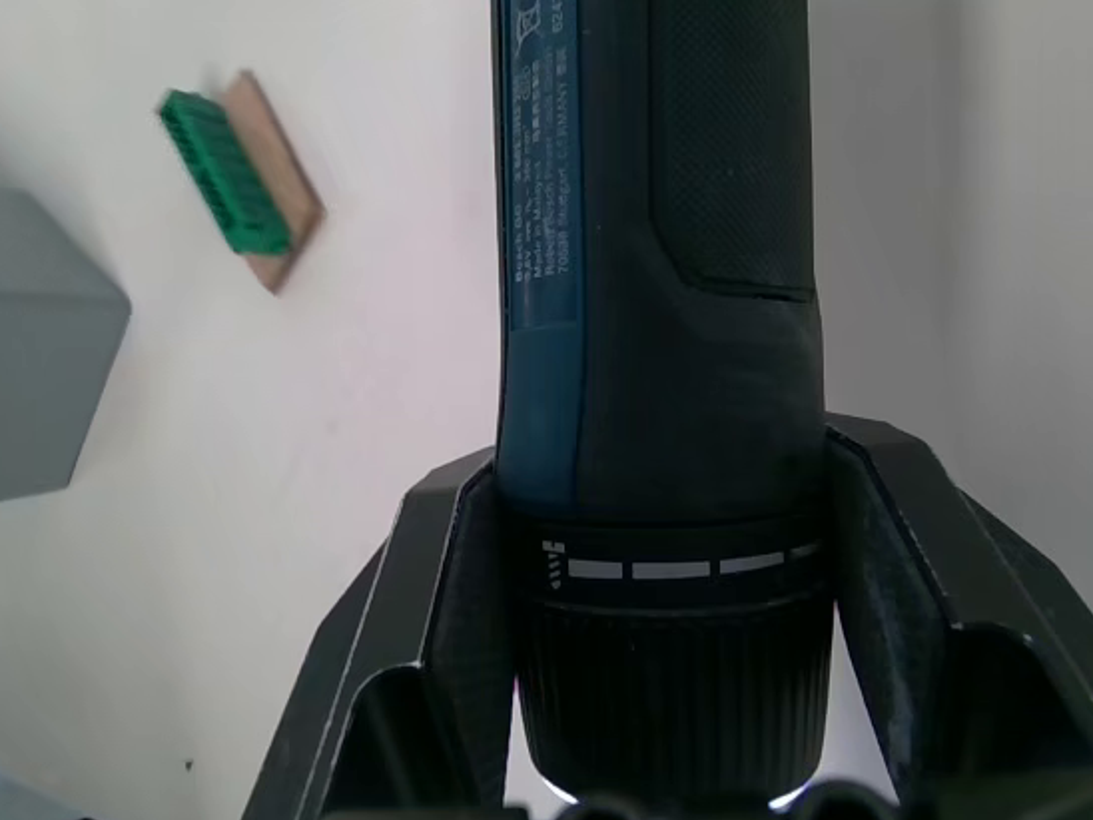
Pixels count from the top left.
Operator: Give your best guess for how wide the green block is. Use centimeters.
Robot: In reality, the green block is 1.3 centimeters wide.
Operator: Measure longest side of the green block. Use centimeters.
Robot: Measured along its longest side, the green block is about 4.2 centimeters.
